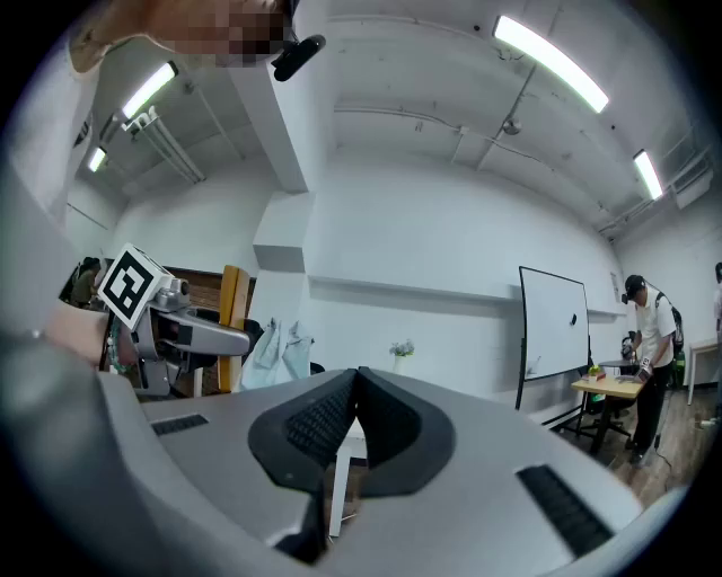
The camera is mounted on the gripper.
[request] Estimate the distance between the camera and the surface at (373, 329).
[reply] The depth is 1.34 meters.
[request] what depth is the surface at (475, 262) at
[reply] Its depth is about 1.36 meters.
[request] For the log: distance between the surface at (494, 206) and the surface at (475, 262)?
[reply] About 0.91 meters, straight-line.
